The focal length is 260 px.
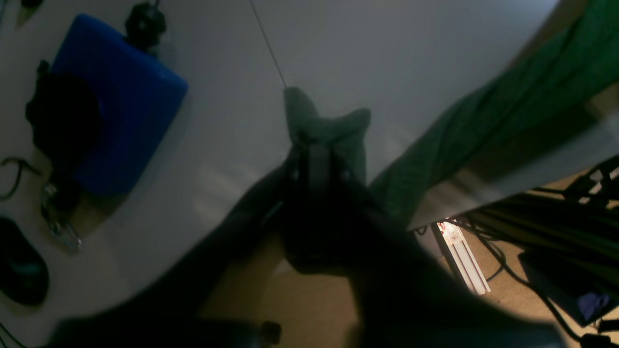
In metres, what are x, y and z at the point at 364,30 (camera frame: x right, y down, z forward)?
(0.039, -0.114, 0.204)

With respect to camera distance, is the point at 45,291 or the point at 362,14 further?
the point at 45,291

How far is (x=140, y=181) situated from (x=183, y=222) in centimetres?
5.7

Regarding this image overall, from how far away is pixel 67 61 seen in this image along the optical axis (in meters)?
0.194

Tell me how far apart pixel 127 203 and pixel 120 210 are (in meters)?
0.012

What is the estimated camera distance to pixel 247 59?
222mm

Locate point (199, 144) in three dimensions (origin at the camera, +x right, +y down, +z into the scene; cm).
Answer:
(-10.4, -2.9, 23.6)

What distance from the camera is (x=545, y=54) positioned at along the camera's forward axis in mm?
176

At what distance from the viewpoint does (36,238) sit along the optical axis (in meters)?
0.281

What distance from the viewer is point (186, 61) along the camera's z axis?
0.232m

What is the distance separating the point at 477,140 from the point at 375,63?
9.4 centimetres

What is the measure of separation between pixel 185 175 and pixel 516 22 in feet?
0.949

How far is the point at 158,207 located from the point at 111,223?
5.7 centimetres

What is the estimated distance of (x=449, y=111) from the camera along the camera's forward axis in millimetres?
195

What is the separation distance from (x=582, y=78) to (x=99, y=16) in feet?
1.310

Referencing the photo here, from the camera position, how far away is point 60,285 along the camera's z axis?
0.921 ft

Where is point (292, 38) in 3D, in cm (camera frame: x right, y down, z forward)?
(-1.8, -11.3, 21.4)

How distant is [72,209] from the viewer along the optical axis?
0.254m

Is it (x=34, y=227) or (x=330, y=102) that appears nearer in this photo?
(x=330, y=102)

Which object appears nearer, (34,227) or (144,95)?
(144,95)

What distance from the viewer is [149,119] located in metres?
0.199
